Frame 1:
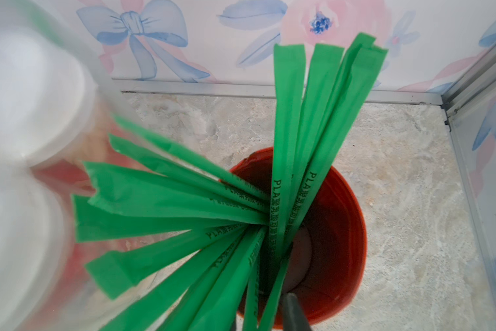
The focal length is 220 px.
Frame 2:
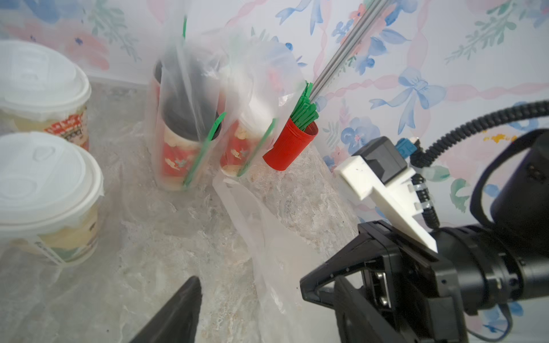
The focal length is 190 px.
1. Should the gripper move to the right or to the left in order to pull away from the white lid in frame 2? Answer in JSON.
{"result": "right"}
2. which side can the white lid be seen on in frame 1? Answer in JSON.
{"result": "left"}
